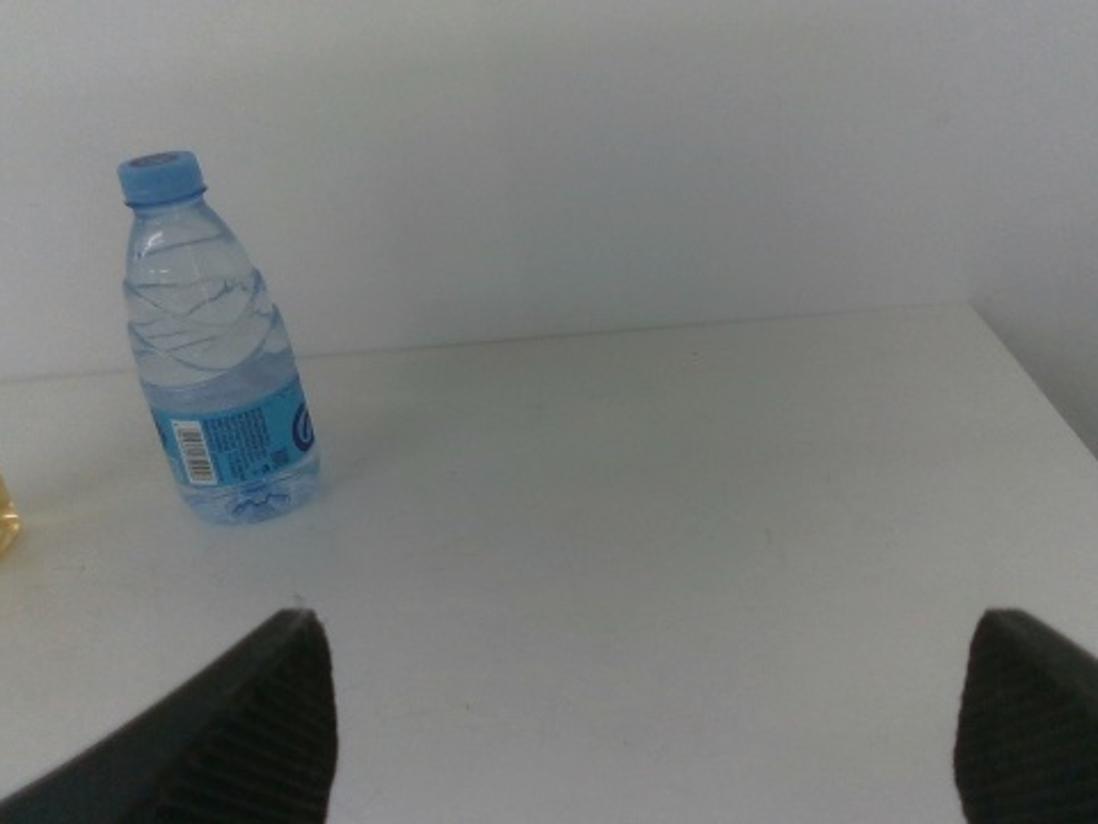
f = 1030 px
> Does the bottle seen at <209, 333> measure less than 100 mm from side to side? (yes/no)
Yes
> What's the camera's distance to the bottle seen at <209, 333>? Give it in millimeters. Number only.
442
